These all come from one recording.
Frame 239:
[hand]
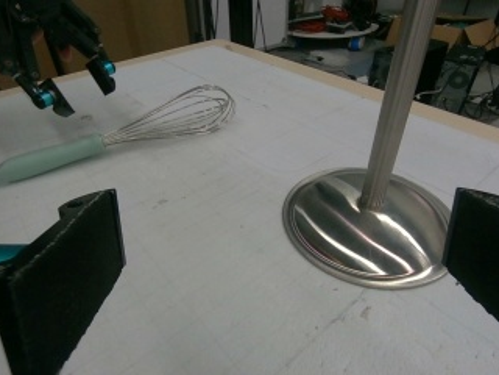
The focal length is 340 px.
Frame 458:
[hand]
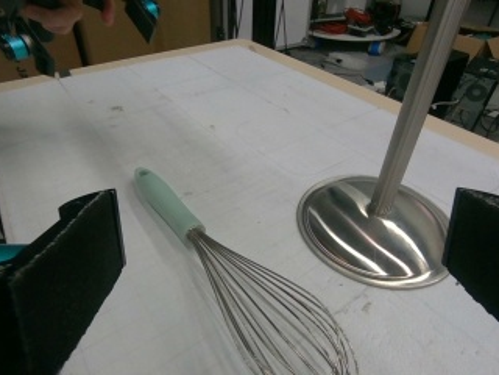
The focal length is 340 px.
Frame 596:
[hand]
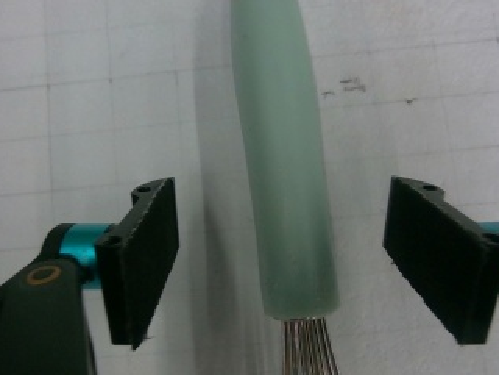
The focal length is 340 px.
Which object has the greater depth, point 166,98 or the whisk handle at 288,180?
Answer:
point 166,98
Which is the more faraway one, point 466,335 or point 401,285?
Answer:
point 401,285
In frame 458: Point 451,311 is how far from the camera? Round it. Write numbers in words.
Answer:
ten inches
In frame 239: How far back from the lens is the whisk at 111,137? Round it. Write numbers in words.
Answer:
sixteen inches
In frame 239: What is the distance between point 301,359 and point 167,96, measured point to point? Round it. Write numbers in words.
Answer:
seventeen inches
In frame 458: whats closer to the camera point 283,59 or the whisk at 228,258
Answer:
the whisk at 228,258
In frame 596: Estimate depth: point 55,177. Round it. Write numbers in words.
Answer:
five inches
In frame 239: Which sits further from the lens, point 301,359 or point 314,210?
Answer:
point 314,210
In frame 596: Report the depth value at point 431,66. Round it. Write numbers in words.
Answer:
five inches
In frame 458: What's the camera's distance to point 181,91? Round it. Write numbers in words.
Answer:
twenty-two inches
